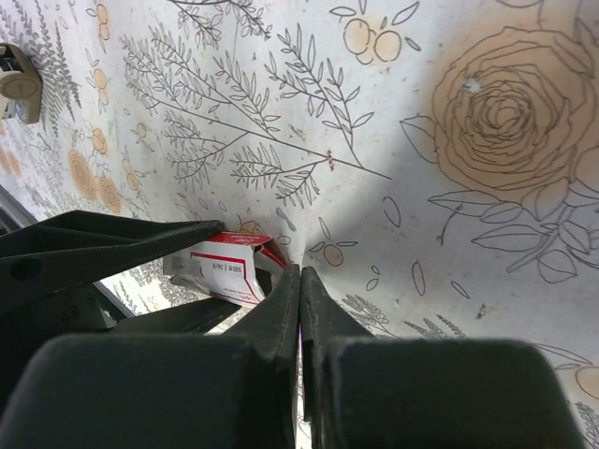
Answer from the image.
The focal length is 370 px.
Fingertips to the box at <234, 267>, what's the distance? Tell me briefly.
Estimated at 3.1 cm.

